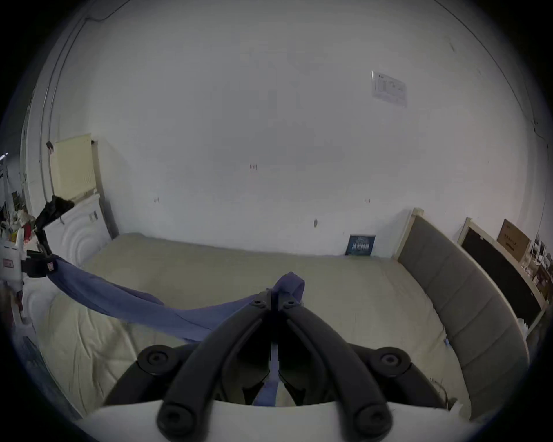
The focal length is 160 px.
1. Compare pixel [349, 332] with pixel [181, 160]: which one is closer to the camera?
pixel [349, 332]
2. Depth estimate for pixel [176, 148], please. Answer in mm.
around 726 mm
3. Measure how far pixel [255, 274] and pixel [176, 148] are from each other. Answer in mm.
around 774 mm
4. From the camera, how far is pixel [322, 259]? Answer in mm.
around 878 mm
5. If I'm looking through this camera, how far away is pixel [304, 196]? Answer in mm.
around 808 mm
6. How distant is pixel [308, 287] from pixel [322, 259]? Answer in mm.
around 242 mm
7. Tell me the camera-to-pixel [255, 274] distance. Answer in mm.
around 744 mm
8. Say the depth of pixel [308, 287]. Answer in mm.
around 680 mm
